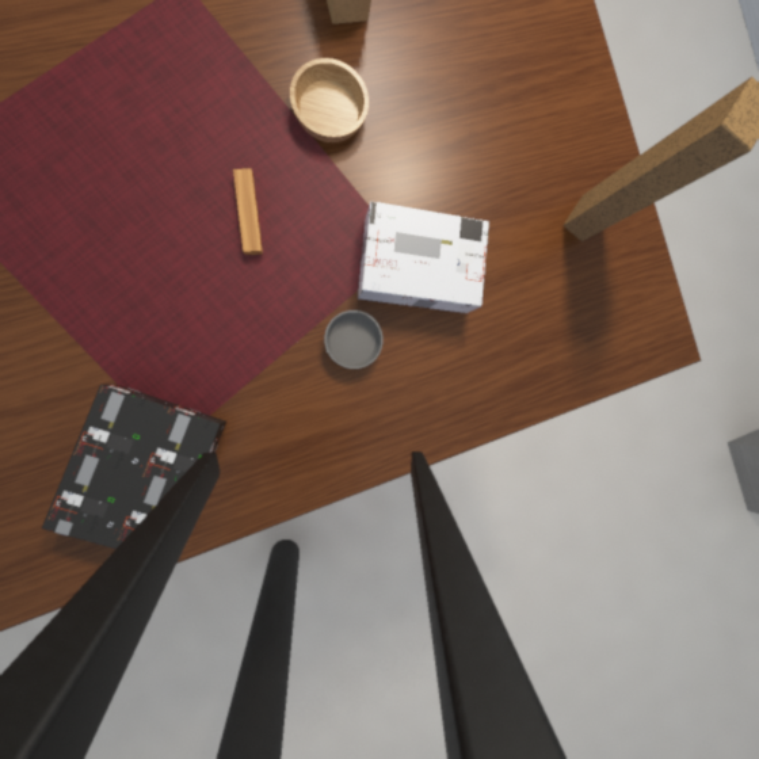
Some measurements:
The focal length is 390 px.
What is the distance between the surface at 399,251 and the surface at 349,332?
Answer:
8.2 cm
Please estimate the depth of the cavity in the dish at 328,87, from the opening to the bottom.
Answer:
1.5 cm
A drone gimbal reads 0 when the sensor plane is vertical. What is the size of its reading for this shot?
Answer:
81 deg
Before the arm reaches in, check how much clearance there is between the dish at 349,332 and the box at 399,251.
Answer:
1.4 cm
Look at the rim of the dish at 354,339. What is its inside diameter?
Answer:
4.8 cm
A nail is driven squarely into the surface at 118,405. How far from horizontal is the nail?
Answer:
90 deg
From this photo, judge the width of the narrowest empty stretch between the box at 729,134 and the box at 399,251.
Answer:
9.5 cm
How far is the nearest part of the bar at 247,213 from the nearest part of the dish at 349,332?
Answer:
8.4 cm
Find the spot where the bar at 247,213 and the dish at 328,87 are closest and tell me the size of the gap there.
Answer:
5.9 cm
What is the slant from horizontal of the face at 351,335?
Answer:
0 deg
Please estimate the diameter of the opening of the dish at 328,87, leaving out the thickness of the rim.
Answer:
6.0 cm
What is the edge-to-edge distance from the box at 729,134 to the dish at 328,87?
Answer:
21.4 cm
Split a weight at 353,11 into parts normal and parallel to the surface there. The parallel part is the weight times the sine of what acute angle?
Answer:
90 deg
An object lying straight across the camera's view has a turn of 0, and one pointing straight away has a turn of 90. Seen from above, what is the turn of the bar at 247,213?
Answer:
83 deg
